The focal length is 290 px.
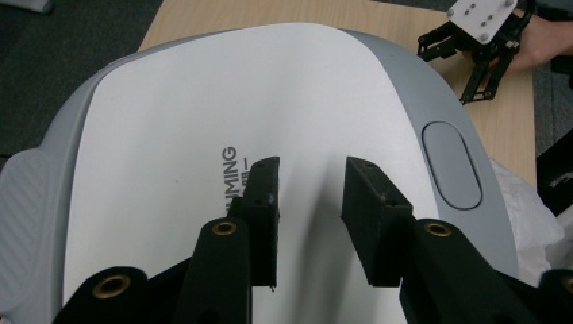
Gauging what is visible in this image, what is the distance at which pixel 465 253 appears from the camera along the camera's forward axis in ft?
0.197

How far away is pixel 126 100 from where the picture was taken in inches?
5.73

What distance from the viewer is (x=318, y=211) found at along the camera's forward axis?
0.373ft

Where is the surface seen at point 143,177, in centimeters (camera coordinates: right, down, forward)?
(-6.5, 0.7, 13.3)

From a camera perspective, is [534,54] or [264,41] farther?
[534,54]

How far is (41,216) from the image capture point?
12.3cm

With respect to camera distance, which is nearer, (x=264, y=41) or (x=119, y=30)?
(x=264, y=41)

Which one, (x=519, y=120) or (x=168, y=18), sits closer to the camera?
(x=519, y=120)

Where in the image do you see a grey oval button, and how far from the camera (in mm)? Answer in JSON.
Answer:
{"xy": [452, 164], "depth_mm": 130}

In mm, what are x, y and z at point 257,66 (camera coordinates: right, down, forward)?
(-15, -49, 149)

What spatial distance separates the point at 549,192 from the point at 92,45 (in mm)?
1717

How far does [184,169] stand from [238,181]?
0.029m

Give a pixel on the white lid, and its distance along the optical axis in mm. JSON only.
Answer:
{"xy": [203, 122], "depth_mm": 141}

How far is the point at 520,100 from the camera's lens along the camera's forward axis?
414mm

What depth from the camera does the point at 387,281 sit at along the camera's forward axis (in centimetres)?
7.9

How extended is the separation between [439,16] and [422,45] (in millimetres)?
136

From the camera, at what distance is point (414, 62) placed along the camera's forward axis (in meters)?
0.152

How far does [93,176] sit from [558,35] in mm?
476

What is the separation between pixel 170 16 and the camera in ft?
1.628
